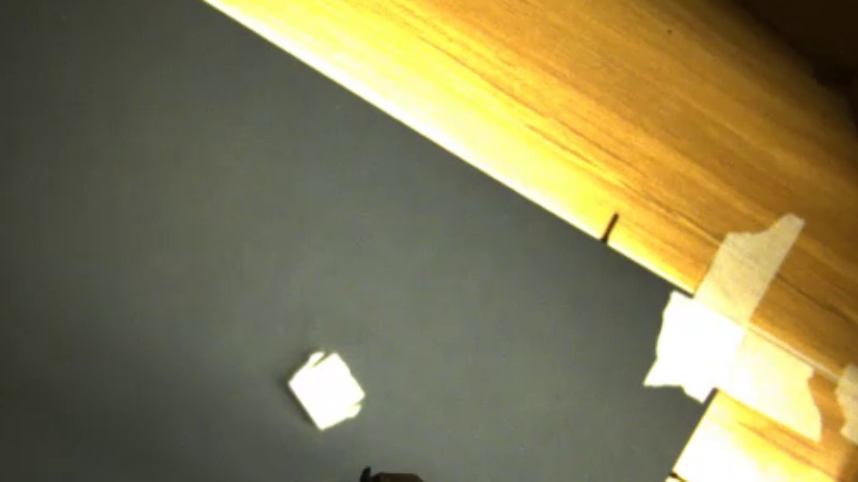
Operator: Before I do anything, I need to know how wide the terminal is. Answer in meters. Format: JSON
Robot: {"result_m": 0.023}
